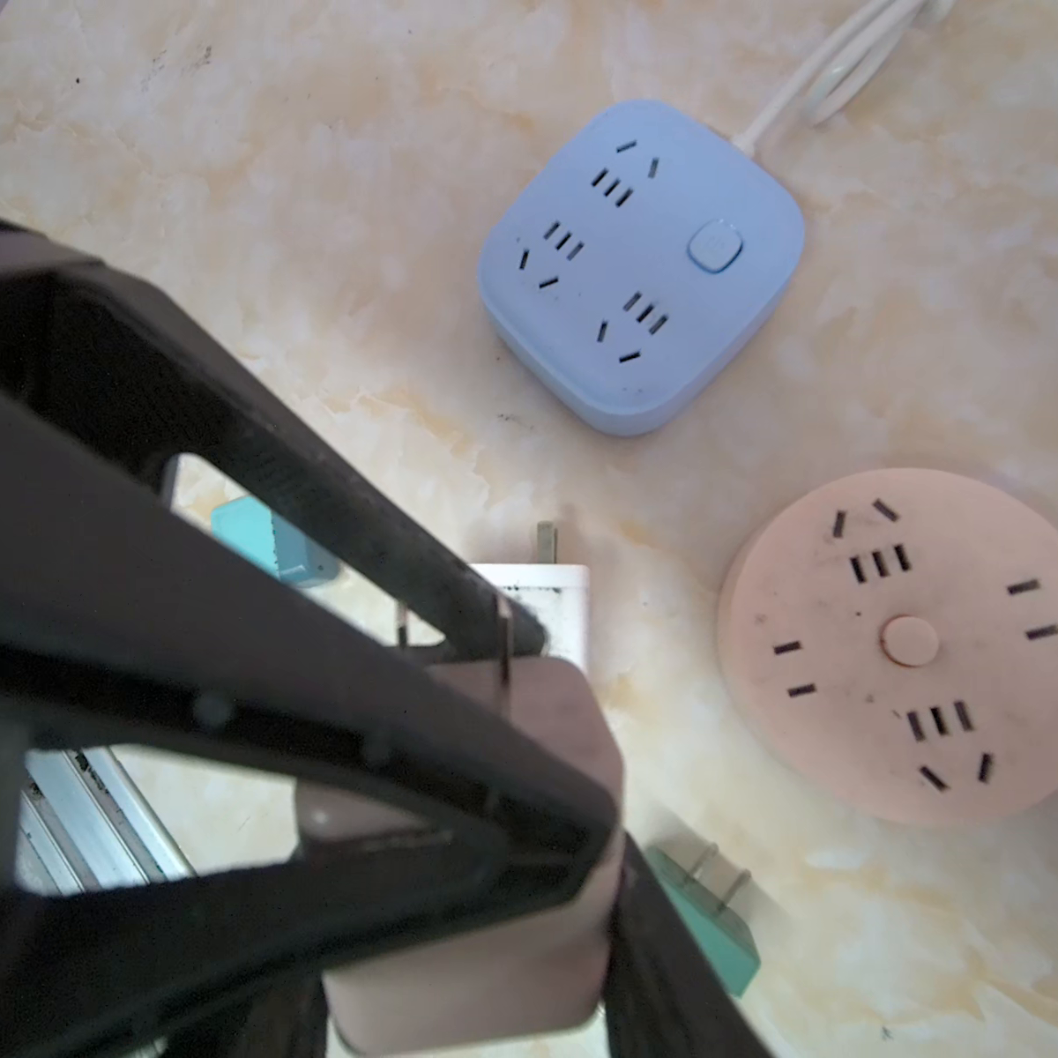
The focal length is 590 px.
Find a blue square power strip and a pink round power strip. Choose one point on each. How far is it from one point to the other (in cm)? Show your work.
Blue square power strip: pixel (639, 267), depth ≈ 21.6 cm
Pink round power strip: pixel (914, 652), depth ≈ 17.9 cm
Offset across the image ≈ 14.3 cm
Depth offset = 21.6 − 17.9 = 3.7 cm
Straight-line distance = √(offset across the image² + depth offset²) = √(14.3² + 3.7²) = 14.8 cm
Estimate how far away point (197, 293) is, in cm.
30.8
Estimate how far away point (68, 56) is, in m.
0.356
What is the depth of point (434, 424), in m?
0.263
